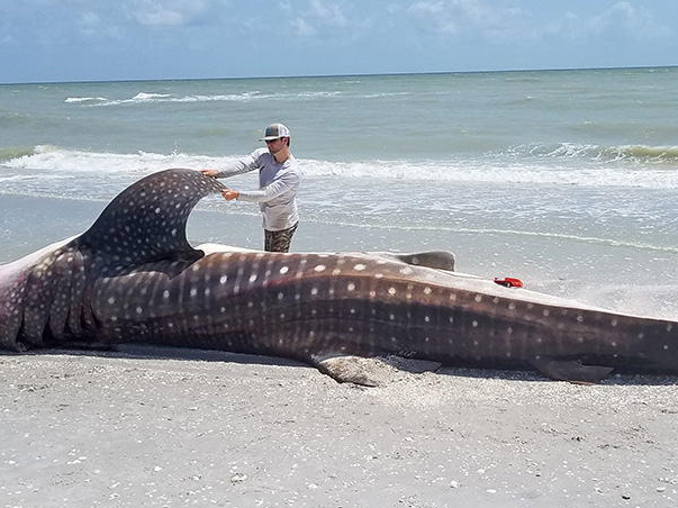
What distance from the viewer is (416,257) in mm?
6330

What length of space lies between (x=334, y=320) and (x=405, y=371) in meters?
0.60

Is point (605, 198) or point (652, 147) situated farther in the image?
point (652, 147)

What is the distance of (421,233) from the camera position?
1107 cm

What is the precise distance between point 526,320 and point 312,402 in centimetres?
143

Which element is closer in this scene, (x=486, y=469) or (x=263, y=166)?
(x=486, y=469)

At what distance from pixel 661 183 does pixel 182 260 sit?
34.4ft

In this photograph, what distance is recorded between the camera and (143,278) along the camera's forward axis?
666 centimetres

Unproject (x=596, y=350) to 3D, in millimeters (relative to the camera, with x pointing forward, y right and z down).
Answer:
(5564, 1603, 603)

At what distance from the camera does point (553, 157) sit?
2086 cm

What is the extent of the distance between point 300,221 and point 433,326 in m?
6.63

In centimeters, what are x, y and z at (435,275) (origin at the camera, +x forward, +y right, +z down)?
(605, 65, 15)

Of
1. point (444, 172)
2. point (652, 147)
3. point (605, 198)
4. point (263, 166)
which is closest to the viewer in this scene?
point (263, 166)

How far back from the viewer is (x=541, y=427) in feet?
16.2

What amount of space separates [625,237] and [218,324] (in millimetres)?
5577

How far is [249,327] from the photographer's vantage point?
633 cm

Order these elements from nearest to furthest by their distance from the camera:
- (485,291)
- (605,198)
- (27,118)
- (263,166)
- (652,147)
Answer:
(485,291), (263,166), (605,198), (652,147), (27,118)

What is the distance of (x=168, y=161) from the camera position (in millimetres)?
23188

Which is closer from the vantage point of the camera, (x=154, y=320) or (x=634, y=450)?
(x=634, y=450)

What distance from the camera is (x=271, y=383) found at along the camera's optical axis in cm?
592

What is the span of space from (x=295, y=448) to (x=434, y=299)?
149cm

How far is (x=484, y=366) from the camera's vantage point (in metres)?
5.84

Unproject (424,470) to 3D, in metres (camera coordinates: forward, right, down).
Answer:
(4.52, 0.42, 1.07)
